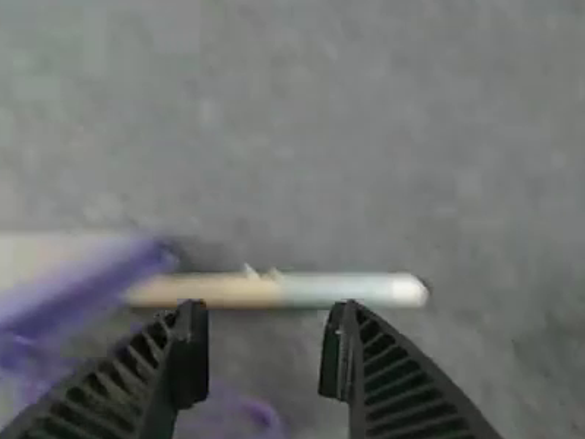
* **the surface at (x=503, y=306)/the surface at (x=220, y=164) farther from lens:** the surface at (x=220, y=164)
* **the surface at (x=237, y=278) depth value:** 31.1 centimetres
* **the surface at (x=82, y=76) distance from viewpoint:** 39.9 centimetres
